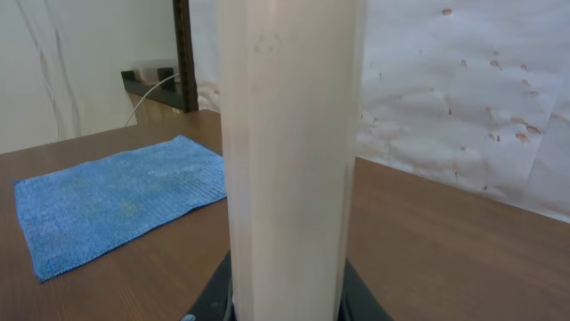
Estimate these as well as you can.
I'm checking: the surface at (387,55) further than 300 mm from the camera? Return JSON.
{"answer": true}
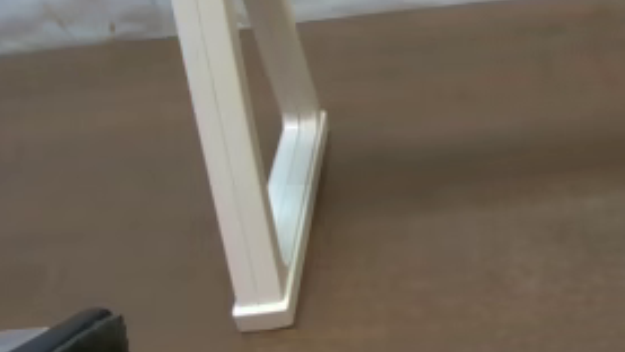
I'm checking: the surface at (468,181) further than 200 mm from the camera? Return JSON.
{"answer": true}
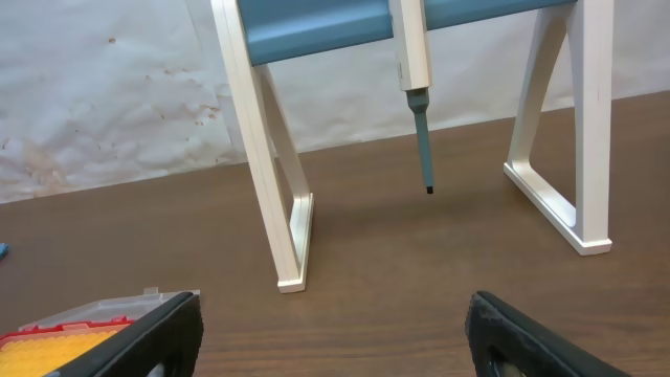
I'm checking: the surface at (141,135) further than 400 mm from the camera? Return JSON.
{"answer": true}
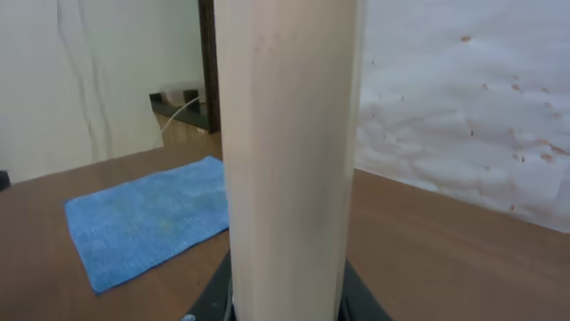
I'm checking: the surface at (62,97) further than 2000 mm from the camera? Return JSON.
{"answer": false}
